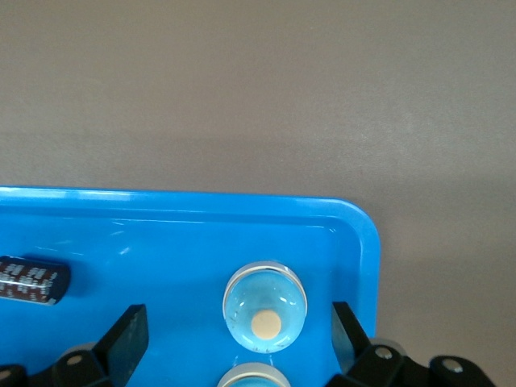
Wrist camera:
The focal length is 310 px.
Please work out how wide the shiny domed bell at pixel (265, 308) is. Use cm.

6.1cm

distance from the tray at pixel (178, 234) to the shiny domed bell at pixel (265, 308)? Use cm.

8.9cm

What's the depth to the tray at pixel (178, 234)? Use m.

0.245m

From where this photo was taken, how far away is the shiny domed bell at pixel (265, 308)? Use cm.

20.9cm

